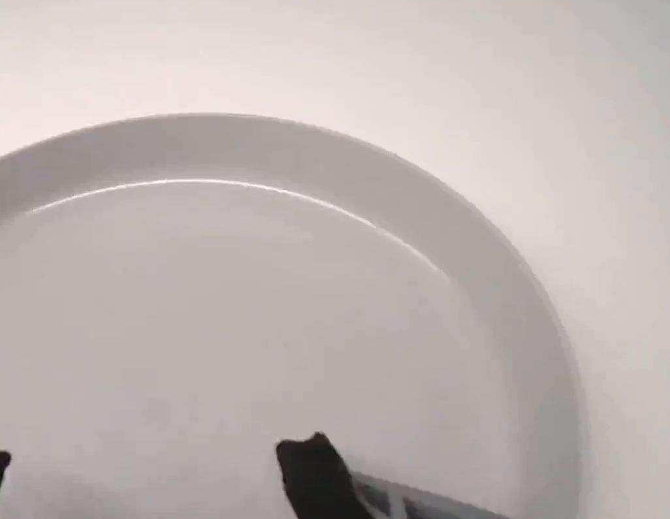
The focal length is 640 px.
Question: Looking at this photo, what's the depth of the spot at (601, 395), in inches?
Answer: 6.0 in

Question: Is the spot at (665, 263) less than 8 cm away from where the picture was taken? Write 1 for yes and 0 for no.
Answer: 0

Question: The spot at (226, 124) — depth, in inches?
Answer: 8.0 in

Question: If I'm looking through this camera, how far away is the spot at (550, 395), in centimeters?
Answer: 13.9 cm

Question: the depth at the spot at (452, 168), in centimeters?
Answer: 20.7 cm

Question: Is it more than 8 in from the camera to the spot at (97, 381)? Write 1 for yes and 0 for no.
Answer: 0

